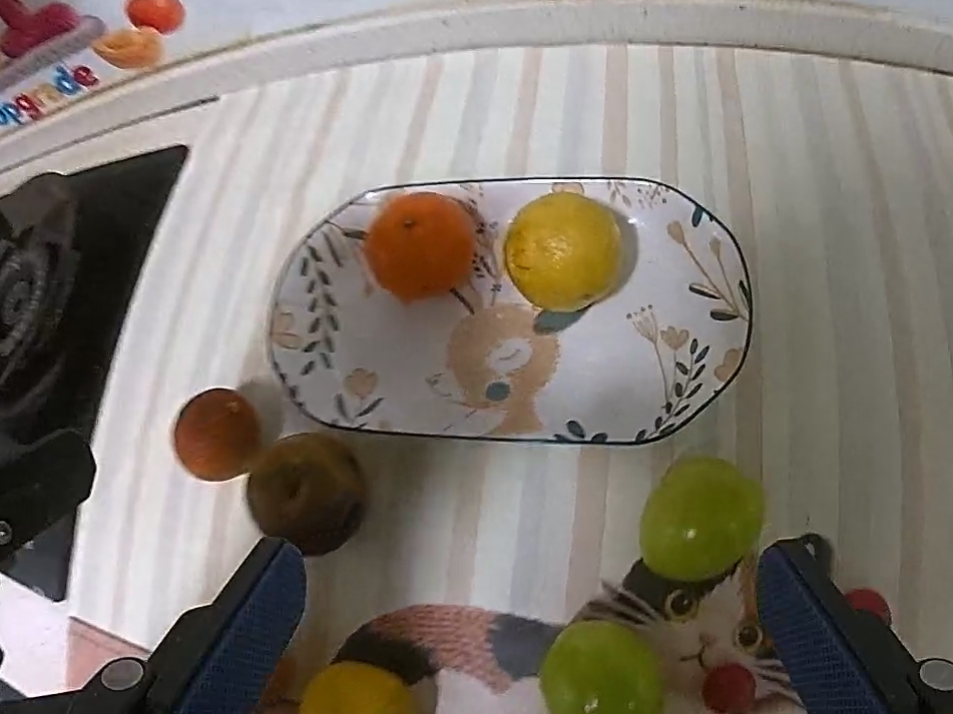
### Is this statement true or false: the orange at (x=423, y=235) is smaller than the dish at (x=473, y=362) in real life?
true

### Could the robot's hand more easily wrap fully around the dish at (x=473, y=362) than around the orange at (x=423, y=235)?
no

